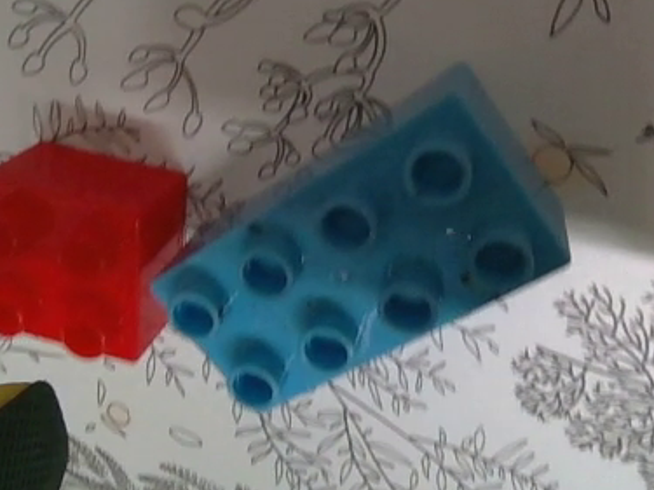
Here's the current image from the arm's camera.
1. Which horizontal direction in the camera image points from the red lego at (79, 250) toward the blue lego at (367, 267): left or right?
Right.
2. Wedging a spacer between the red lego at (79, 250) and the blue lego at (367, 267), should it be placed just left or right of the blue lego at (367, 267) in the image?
Left.
